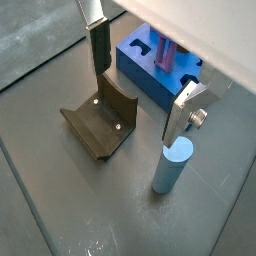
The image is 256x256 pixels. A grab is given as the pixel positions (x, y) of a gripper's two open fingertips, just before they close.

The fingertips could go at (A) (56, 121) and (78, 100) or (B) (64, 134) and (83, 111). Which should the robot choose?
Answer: B

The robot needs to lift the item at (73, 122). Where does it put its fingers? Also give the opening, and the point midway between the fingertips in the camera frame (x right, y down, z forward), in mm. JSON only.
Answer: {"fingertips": [[72, 146], [94, 123]], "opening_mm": 57, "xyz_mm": [-86, 11, 323]}

